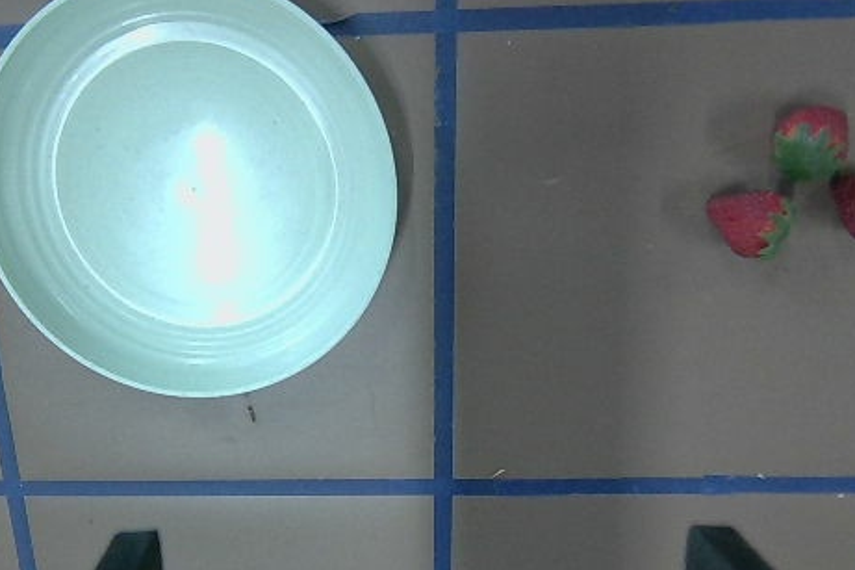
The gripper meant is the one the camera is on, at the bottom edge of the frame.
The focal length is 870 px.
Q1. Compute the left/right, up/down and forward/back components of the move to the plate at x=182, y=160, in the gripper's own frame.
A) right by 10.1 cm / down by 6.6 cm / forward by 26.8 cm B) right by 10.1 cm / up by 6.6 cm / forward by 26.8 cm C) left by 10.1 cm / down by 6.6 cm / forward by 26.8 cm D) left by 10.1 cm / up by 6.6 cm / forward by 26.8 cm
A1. D

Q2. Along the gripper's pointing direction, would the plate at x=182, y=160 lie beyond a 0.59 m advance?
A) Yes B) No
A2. B

